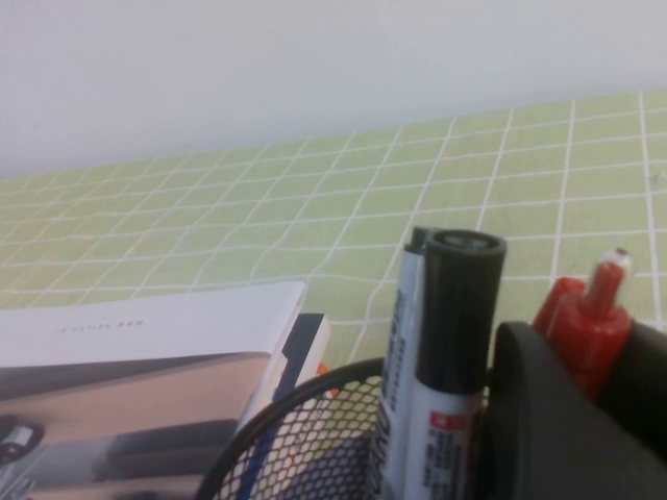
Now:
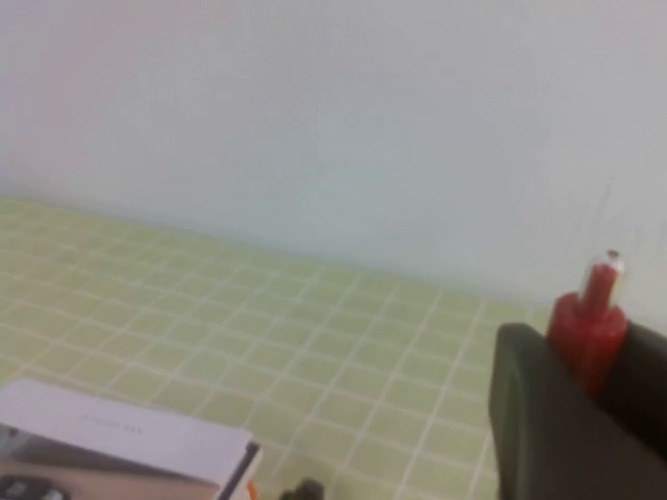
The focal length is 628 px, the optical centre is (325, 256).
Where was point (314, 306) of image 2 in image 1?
[354, 172]
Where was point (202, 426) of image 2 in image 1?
[229, 294]
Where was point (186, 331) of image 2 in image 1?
[201, 238]
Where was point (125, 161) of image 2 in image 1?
[90, 87]
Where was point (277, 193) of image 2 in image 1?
[274, 58]
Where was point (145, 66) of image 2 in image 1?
out of view
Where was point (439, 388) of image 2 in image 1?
[552, 202]
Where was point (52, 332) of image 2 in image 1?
[40, 284]
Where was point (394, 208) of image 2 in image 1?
[425, 21]
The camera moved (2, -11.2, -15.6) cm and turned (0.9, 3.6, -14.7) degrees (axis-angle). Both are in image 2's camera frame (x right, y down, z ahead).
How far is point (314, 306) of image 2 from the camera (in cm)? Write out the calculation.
Same point in image 1: (354, 172)
Lens distortion: small
With the camera's turn undone = (354, 172) rotated by (-0.9, -3.6, 14.7) degrees = (334, 187)
Parallax in y = 187 - 306 = -119 px
Pixels from centre = 187 - 256 = -69 px
Depth = (focal length × move down - pixels from centre × move ahead) / parallax = (628 × (-11.2) - (-69) × (-15.6)) / (-119) = (-7033.6 - 1076.4) / (-119) = -8110 / (-119) = 68.2 cm
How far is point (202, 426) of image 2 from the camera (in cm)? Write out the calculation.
Same point in image 1: (229, 294)
Lens distortion: small
With the camera's turn undone = (229, 294) rotated by (-0.9, -3.6, 14.7) degrees = (181, 273)
Parallax in y = 273 - 426 = -153 px
Pixels from centre = 273 - 256 = 17 px
Depth = (focal length × move down - pixels from centre × move ahead) / parallax = (628 × (-11.2) - 17 × (-15.6)) / (-153) = (-7033.6 - (-265.2)) / (-153) = -6768.4 / (-153) = 44.2 cm
